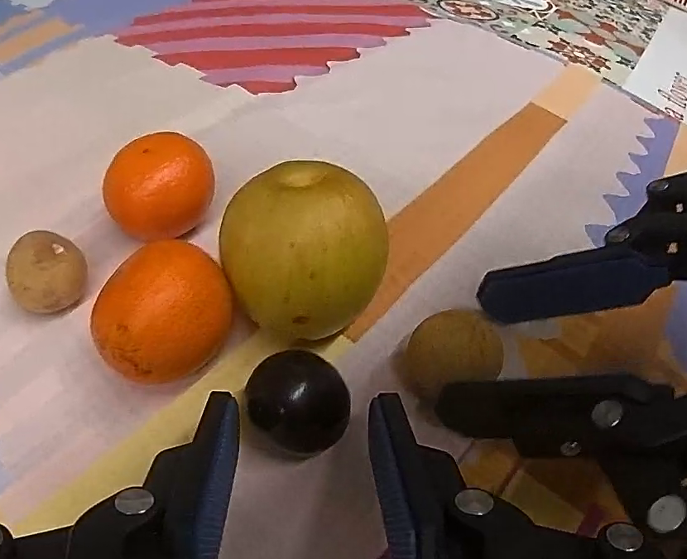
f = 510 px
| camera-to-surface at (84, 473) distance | 11.8 cm |
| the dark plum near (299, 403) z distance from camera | 11.7 cm |
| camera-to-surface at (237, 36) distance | 29.8 cm |
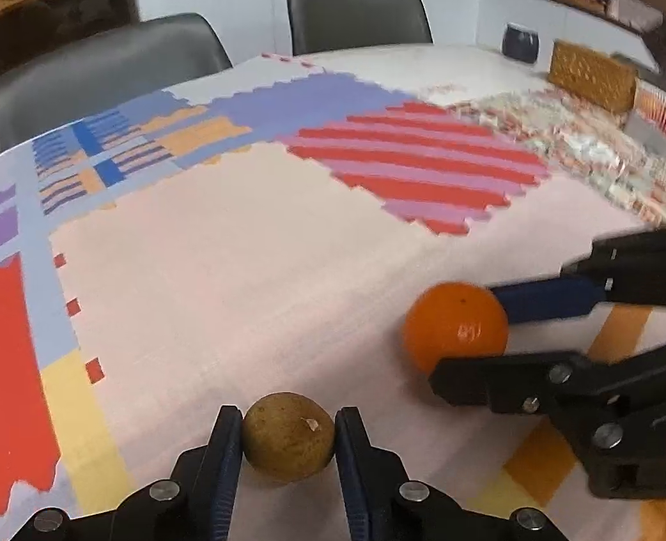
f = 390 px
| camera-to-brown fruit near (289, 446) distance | 10.3 cm |
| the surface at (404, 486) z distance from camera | 7.6 cm |
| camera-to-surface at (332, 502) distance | 11.5 cm |
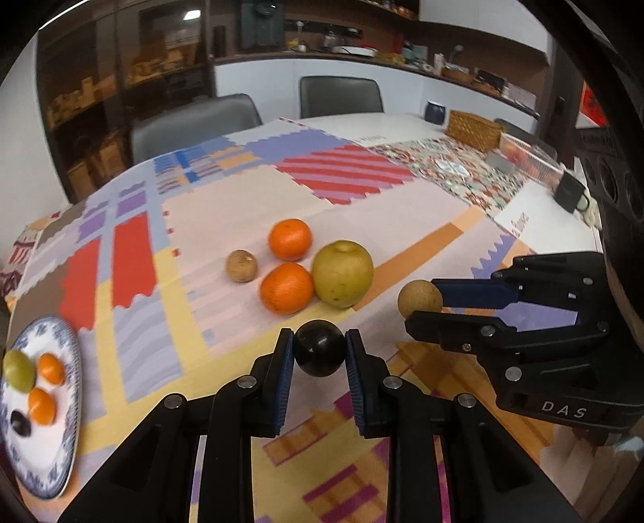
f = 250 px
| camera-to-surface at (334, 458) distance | 12.0 cm |
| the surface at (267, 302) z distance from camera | 17.0 cm |
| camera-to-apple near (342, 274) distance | 16.7 cm |
